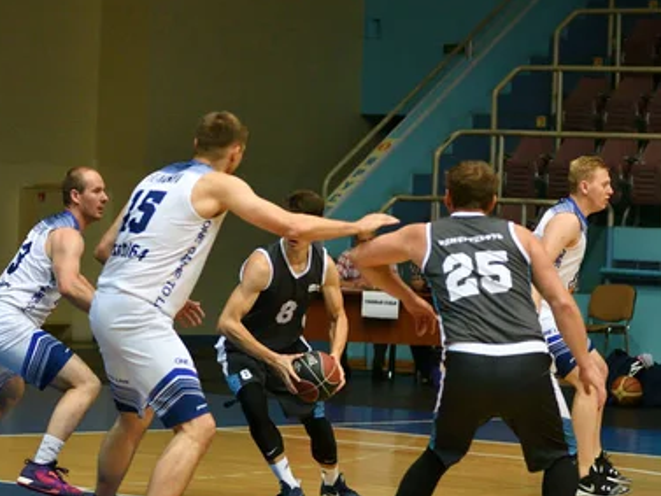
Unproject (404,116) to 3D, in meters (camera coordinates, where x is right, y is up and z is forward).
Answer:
(0.94, 1.68, 24.42)

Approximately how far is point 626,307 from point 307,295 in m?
8.68

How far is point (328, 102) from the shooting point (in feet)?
79.6

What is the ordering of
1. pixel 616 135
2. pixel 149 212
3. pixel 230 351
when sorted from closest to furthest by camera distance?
pixel 149 212 → pixel 230 351 → pixel 616 135

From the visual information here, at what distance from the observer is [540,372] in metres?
7.41

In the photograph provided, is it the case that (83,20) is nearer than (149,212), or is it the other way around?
(149,212)

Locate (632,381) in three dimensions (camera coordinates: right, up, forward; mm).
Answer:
(2679, -1184, 16879)

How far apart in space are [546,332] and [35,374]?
275cm

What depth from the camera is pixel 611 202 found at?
1952cm

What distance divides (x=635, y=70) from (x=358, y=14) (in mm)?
5174

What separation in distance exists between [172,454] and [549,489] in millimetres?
1482

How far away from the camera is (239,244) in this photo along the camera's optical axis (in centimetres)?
2318

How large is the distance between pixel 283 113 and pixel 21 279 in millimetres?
13698

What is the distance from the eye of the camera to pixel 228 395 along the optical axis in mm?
16696

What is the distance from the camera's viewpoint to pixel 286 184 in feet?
77.7

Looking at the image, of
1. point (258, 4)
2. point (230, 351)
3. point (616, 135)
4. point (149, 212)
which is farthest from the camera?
point (258, 4)

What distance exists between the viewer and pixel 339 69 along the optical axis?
2441 centimetres

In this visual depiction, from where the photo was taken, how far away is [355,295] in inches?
709

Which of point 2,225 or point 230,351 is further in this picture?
point 2,225

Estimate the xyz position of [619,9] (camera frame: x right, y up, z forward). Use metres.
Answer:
(3.28, 2.70, 21.62)

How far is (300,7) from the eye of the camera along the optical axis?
23869 mm

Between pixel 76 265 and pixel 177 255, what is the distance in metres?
1.89

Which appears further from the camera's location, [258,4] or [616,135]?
[258,4]
